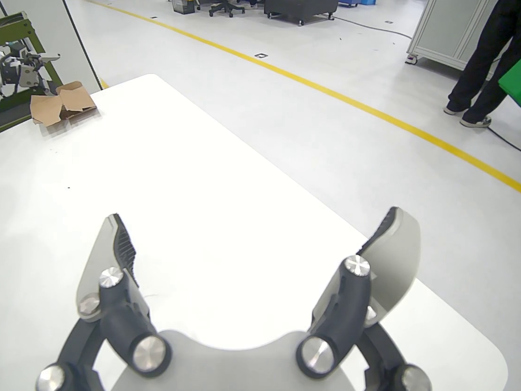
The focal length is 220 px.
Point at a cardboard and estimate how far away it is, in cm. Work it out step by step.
Pixel: (74, 100)
Endpoints: (31, 114), (88, 93)
Apparent span = sqrt((88 - 31)^2 + (114 - 93)^2) = 61 px
True span ≈ 14.5 cm
Distance from the camera = focal length * true span / apparent span = 220 * 14.5 / 61 = 52.3 cm
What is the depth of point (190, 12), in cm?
261.7
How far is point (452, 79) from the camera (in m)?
2.06
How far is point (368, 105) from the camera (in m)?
1.74
